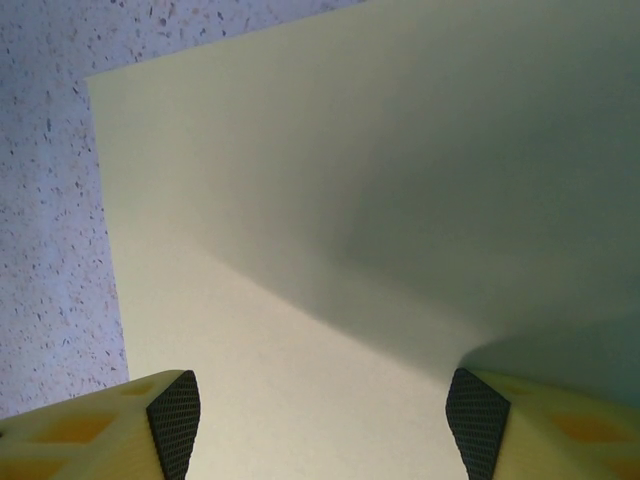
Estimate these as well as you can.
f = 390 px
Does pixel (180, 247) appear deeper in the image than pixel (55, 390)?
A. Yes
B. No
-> B
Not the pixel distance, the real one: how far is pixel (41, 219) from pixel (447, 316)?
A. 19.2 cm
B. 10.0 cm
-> A
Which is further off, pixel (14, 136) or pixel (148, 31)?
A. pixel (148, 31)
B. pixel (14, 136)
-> B
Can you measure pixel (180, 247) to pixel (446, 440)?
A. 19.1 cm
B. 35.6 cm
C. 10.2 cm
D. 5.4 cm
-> C
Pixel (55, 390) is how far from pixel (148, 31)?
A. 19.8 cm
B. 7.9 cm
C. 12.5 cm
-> A
